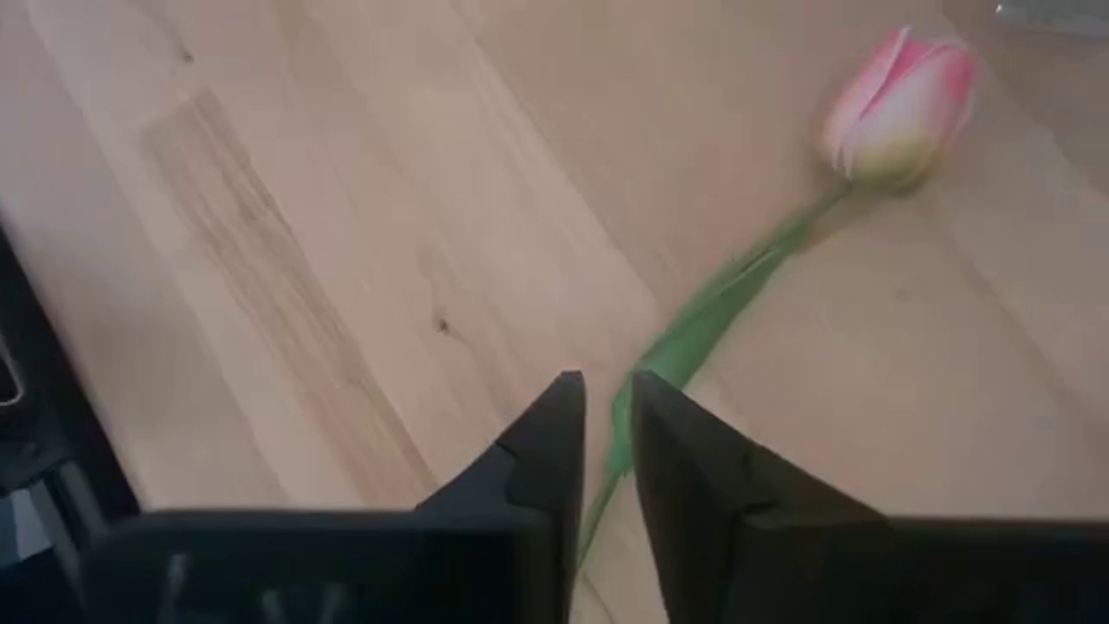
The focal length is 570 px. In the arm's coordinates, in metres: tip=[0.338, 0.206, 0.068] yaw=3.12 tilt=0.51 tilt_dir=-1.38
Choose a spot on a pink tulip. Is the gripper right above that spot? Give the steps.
Pink tulip: pixel (898, 115)
Where the gripper would land: (612, 399)
Gap right in the picture: about 0.088 m
Gap up in the picture: about 0.086 m
Picture right, in the arm's axes = (cos(yaw), sin(yaw)) = (cos(3.12), sin(3.12)) = (-1.000, 0.022)
Picture up, in the arm's axes = (-sin(yaw), cos(yaw)) = (-0.022, -1.000)
Move = gap right * picture right + gap up * picture up = 0.088 * (-1.000, 0.022) + 0.086 * (-0.022, -1.000) = (-0.090, -0.084) m
Target = tip + move = (0.338, 0.206) + (-0.090, -0.084) = (0.248, 0.122) m
Length of the move = sqrt((-0.090)^2 + (-0.084)^2) = 0.123 m
Lined up (within 0.02 m)? 0.123 >= 0.02, so no
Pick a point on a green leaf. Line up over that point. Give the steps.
Green leaf: pixel (680, 352)
Where the gripper would land: (612, 399)
Gap right in the picture: about 0.023 m
Gap up in the picture: about 0.015 m
Picture right, in the arm's axes = (cos(yaw), sin(yaw)) = (cos(3.12), sin(3.12)) = (-1.000, 0.022)
Picture up, in the arm's axes = (-sin(yaw), cos(yaw)) = (-0.022, -1.000)
Move = gap right * picture right + gap up * picture up = 0.023 * (-1.000, 0.022) + 0.015 * (-0.022, -1.000) = (-0.023, -0.014) m
Target = tip + move = (0.338, 0.206) + (-0.023, -0.014) = (0.315, 0.192) m
Length of the move = sqrt((-0.023)^2 + (-0.014)^2) = 0.027 m
Lined up to begin with (within 0.02 m)? 0.027 >= 0.02, so no
